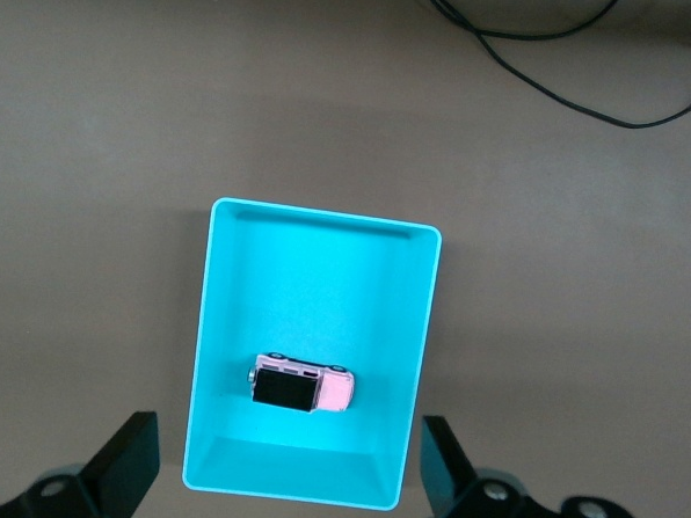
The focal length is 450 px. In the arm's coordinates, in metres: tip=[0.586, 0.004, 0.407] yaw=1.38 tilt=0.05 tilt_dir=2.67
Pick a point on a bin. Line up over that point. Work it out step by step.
Bin: pixel (320, 287)
Where the gripper would land: (306, 287)
Gap right in the image ≈ 0.017 m
Gap up in the image ≈ -0.001 m
Image right, in the arm's axes = (cos(yaw), sin(yaw)) = (cos(1.38), sin(1.38)) = (0.190, 0.982)
Image up, in the arm's axes = (-sin(yaw), cos(yaw)) = (-0.982, 0.190)
Move = gap right · image right + gap up · image up = 0.017 · (0.190, 0.982) + (-0.001) · (-0.982, 0.190) = (0.004, 0.017) m
Goal = tip + move = (0.586, 0.004) + (0.004, 0.017) = (0.590, 0.021) m
Length of the move = √(0.004² + 0.017²) = 0.017 m
Lined up to begin with (within 0.02 m)? 0.017 < 0.02, so yes
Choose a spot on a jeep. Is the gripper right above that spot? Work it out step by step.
Jeep: pixel (303, 387)
Where the gripper would land: (306, 287)
Gap right in the image ≈ -0.006 m
Gap up in the image ≈ -0.112 m
Image right, in the arm's axes = (cos(yaw), sin(yaw)) = (cos(1.38), sin(1.38)) = (0.190, 0.982)
Image up, in the arm's axes = (-sin(yaw), cos(yaw)) = (-0.982, 0.190)
Move = gap right · image right + gap up · image up = -0.006 · (0.190, 0.982) + (-0.112) · (-0.982, 0.190) = (0.109, -0.027) m
Goal = tip + move = (0.586, 0.004) + (0.109, -0.027) = (0.695, -0.023) m
Length of the move = √(0.109² + (-0.027)²) = 0.112 m
Lined up (within 0.02 m)? 0.112 ≥ 0.02, so no
